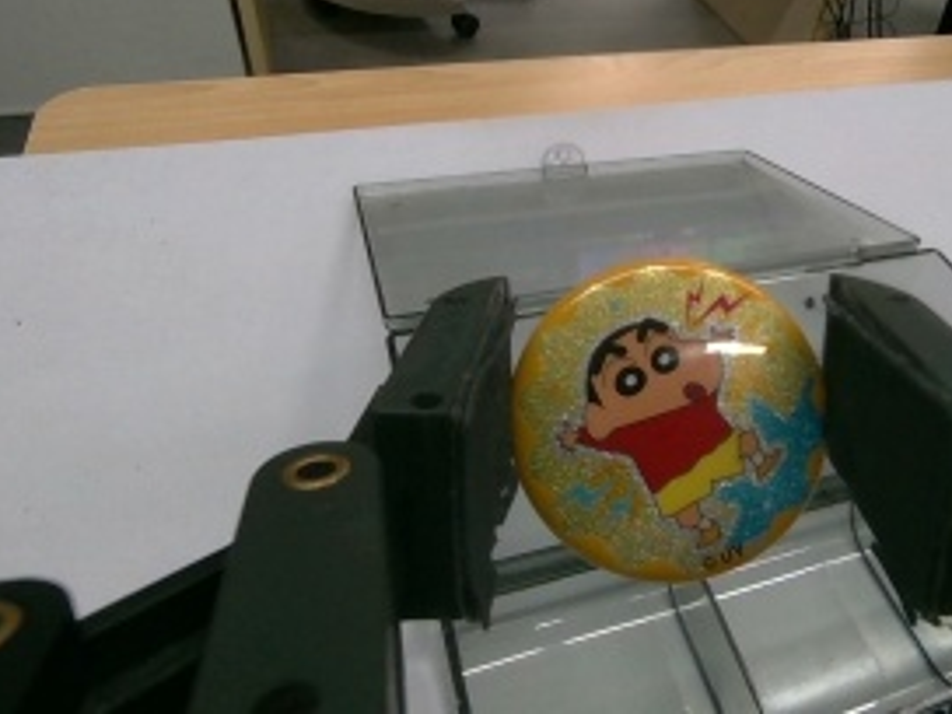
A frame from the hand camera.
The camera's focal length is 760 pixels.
| the round cartoon badge near (666,376) width, estimated | 4 cm. |
| range to the round cartoon badge near (666,376) | 9 cm. |
